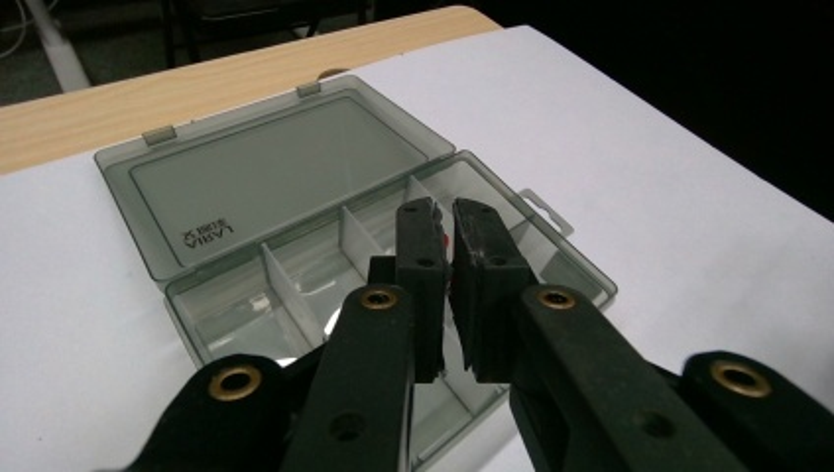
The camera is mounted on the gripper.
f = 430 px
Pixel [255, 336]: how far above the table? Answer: around 0.040m
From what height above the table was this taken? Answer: around 0.272m
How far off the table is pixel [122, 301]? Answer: around 0.032m
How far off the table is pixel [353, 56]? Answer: around 0.000m
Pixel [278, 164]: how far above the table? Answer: around 0.037m
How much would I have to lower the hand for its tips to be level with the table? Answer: around 0.188m
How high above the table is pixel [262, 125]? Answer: around 0.032m
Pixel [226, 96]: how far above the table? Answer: around 0.000m
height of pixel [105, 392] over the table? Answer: around 0.036m
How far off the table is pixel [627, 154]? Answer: around 0.045m
